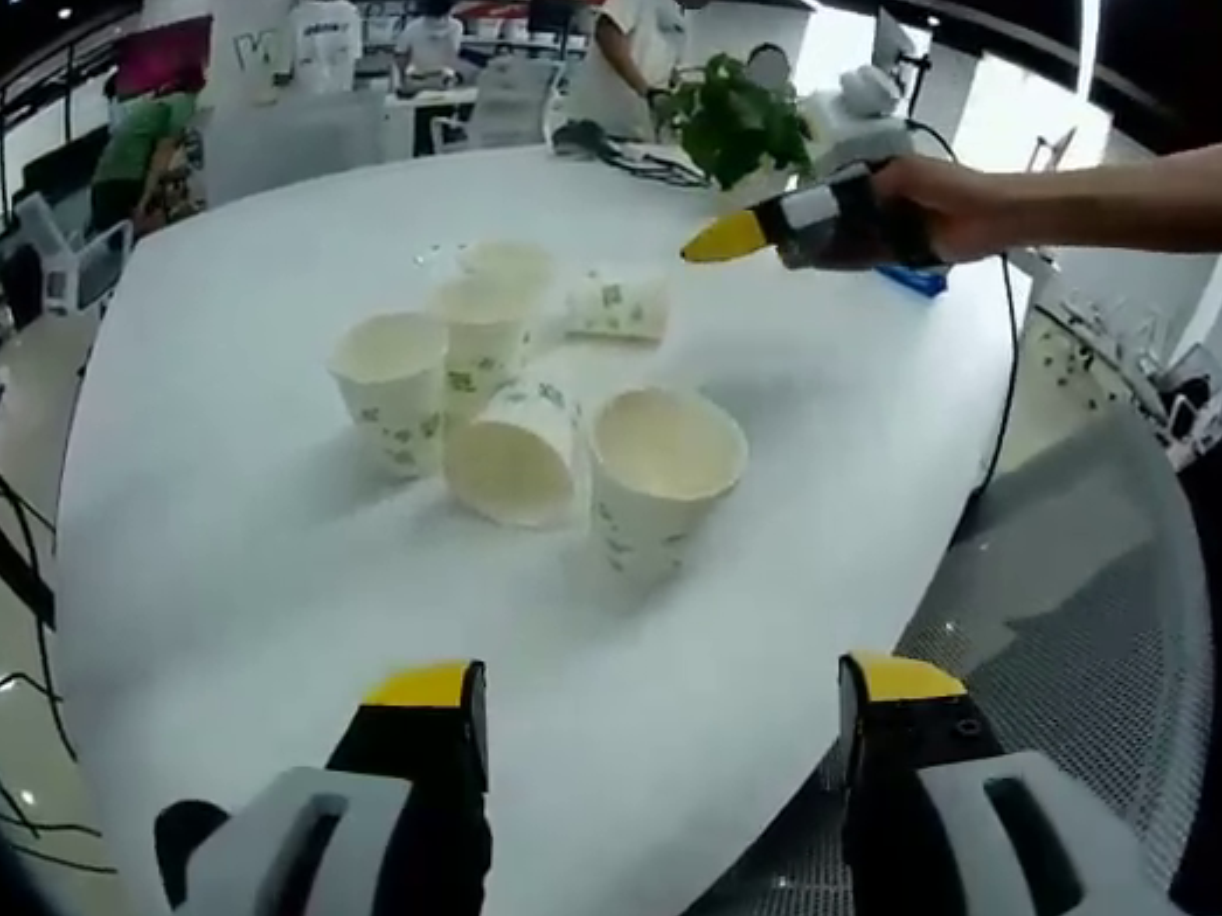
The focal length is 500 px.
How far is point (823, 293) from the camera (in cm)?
65.2
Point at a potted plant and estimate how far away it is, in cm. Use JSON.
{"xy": [744, 132], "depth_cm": 72.9}
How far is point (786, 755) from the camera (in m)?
0.20
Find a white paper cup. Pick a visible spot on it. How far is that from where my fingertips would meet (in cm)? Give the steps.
Where the fingertips would meet: pixel (649, 622), depth ≈ 12.4 cm
White paper cup: pixel (608, 304), depth ≈ 40.5 cm
Ahead = object depth - fingertip depth = 40.5 - 12.4 = 28.1 cm
Right of the fingertips ≈ -4.0 cm
Down from the fingertips ≈ -15.7 cm
Straight-line distance = √(ahead² + right² + down²) = √(28.1² + (-4.0)² + (-15.7)²) = 32.4 cm
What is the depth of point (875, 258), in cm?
31.9
